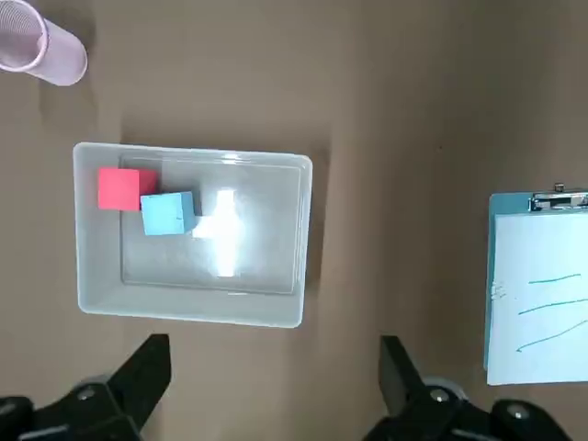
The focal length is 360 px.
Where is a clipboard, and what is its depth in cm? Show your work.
Pixel: (492, 276)
Edge pixels: (536, 192), (536, 383)
Span in the image = 383 - 192 = 191 px
Actual span ~ 33.3 cm
Distance = focal length * actual span / span in the image = 360 * 33.3 / 191 = 62.8 cm
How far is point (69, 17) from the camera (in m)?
0.543
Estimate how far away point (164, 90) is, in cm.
55.6
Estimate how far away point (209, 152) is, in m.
0.471
